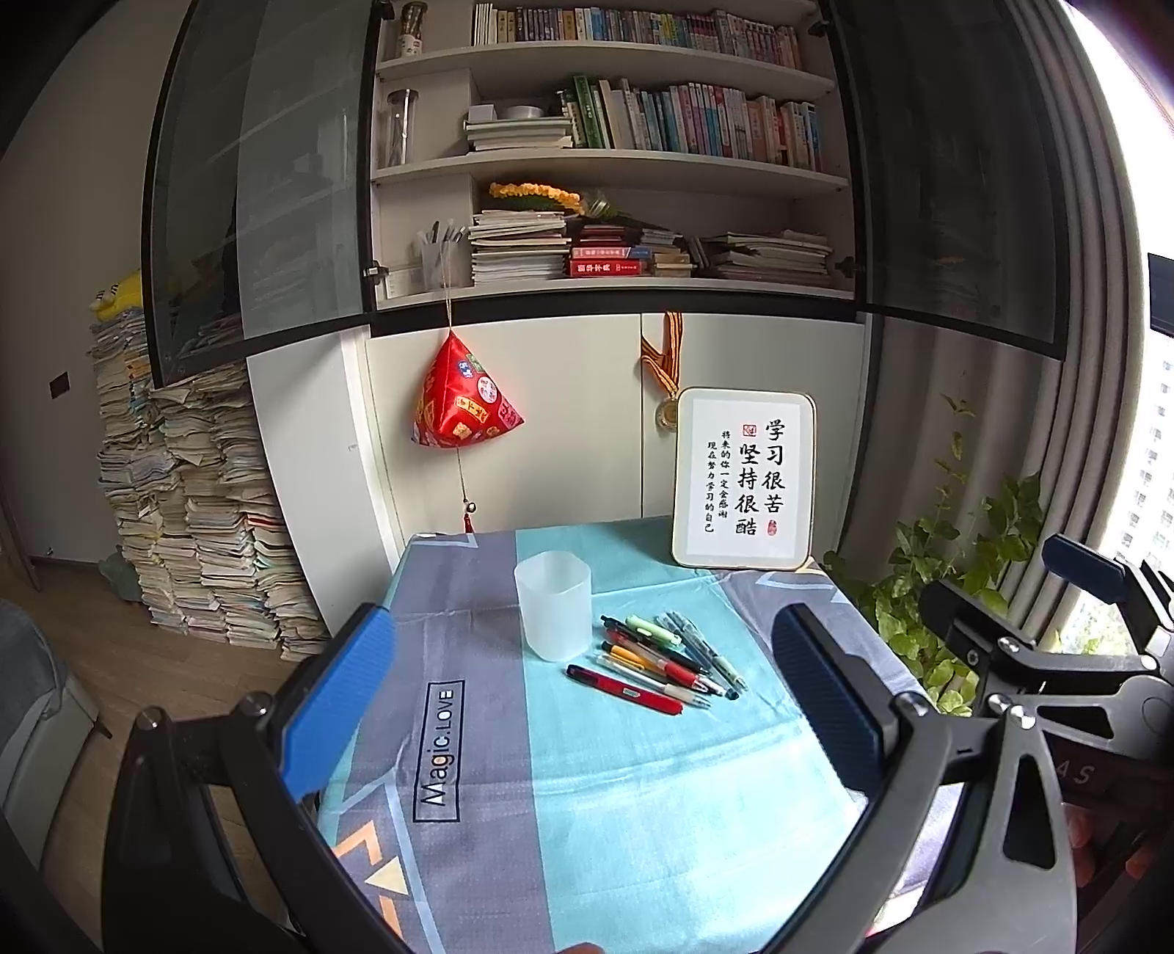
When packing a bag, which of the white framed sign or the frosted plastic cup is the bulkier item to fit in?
The white framed sign.
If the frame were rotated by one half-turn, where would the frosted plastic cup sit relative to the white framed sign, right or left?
Right.
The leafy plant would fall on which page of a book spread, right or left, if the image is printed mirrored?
Left.
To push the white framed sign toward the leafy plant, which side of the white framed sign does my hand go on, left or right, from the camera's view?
Left.
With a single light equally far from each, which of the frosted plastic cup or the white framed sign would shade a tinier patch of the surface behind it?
The frosted plastic cup.
